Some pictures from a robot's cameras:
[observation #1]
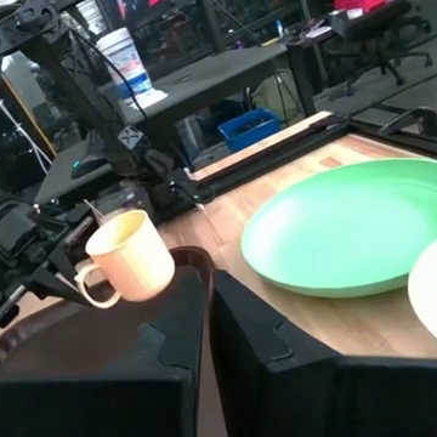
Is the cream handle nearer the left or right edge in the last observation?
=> left
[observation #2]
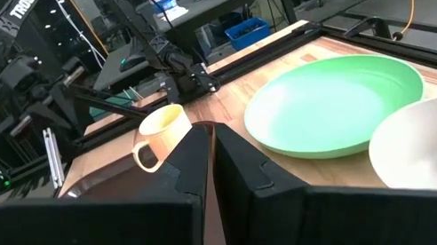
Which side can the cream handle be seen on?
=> left
